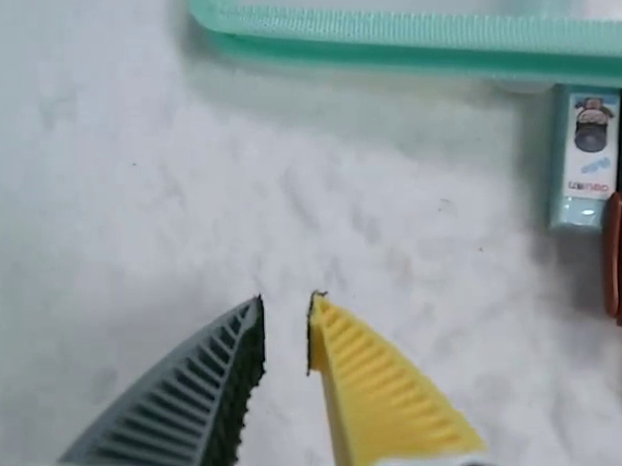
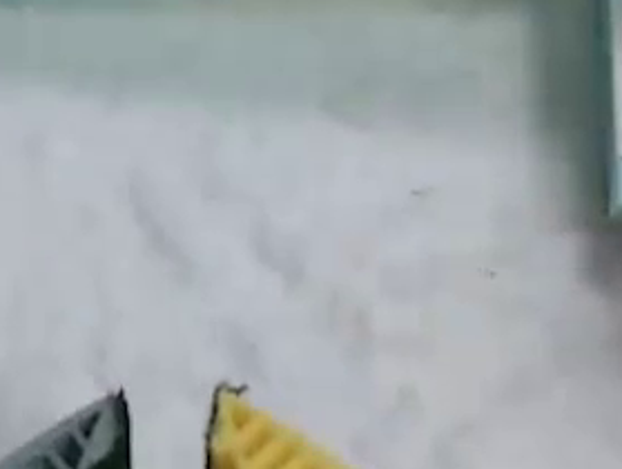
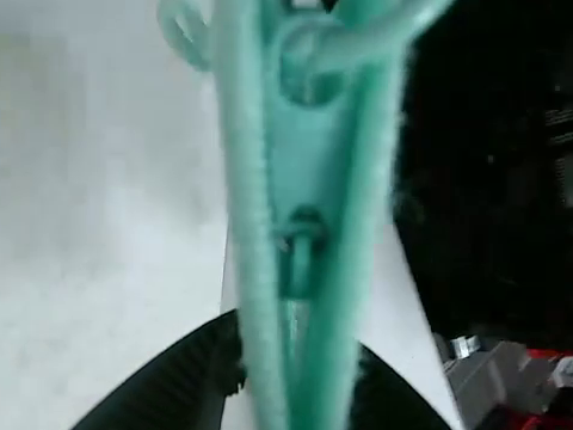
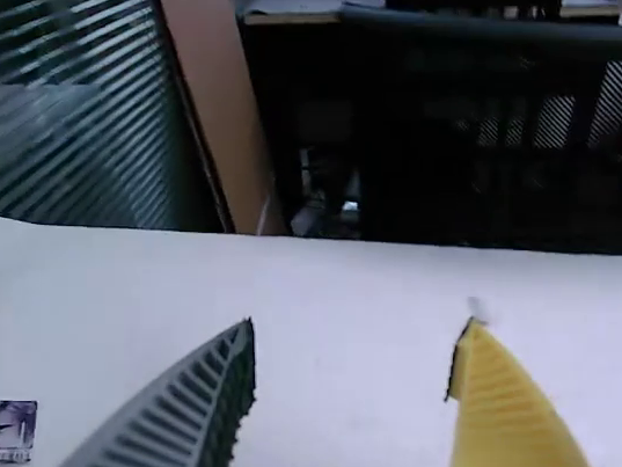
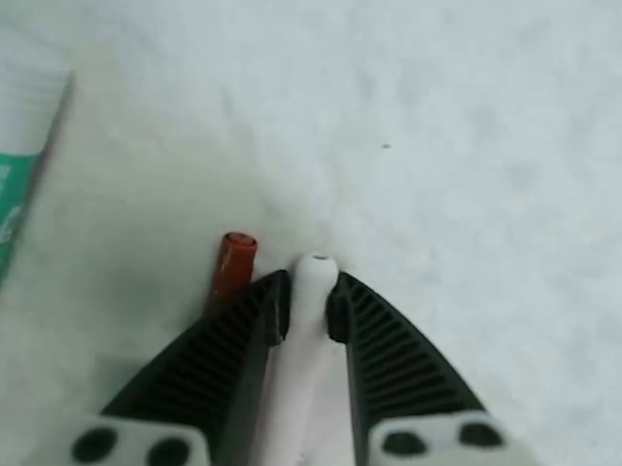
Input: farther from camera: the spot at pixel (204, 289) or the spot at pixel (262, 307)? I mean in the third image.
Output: spot at pixel (204, 289)
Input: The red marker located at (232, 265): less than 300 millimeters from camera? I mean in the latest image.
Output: yes
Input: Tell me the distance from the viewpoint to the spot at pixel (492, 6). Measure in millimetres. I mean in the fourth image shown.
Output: 1145
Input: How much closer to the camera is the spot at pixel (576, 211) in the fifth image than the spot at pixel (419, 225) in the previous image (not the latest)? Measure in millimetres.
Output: 566
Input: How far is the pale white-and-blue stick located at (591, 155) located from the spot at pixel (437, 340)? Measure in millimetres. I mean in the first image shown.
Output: 77
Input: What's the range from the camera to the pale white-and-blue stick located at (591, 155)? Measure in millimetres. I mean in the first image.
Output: 158
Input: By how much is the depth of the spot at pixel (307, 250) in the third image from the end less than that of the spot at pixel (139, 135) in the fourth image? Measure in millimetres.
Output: 882
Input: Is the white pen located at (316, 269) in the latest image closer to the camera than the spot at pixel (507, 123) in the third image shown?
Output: yes
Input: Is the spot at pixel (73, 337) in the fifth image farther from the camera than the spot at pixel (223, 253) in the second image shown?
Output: no
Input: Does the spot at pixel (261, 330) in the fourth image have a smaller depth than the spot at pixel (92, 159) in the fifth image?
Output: no
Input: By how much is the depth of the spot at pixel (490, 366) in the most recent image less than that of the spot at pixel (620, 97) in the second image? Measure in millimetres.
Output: 42
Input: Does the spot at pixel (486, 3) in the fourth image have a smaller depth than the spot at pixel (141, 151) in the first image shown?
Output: no
